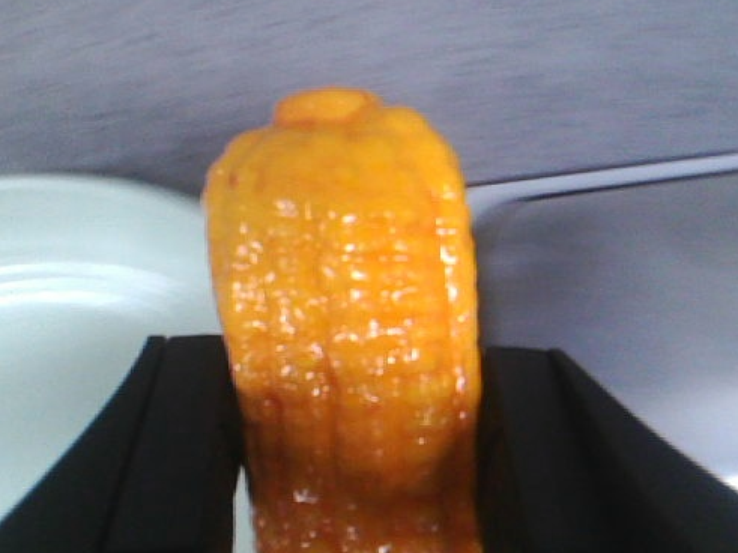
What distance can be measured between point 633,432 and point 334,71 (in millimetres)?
175

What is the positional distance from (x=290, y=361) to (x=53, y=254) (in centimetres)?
11.2

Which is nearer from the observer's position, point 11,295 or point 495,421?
point 495,421

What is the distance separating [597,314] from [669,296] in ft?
0.08

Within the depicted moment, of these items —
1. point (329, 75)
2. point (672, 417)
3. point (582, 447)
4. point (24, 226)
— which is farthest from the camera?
point (329, 75)

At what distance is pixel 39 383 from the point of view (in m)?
0.19

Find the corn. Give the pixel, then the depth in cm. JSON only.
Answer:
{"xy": [347, 383], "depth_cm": 10.2}

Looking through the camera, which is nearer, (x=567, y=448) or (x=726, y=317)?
(x=567, y=448)

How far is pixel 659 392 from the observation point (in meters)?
0.20

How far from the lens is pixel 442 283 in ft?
0.34

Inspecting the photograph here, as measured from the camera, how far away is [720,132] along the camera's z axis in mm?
271

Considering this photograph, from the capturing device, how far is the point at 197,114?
221mm

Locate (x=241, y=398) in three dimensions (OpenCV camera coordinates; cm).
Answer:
(-1.8, 1.7, 10.5)

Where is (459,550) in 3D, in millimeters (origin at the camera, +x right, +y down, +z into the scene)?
(13, 39, 109)

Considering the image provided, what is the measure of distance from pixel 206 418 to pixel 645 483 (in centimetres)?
5.2

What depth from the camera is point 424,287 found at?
103mm

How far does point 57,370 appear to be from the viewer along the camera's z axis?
0.19 m

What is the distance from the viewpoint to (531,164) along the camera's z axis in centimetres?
24.8
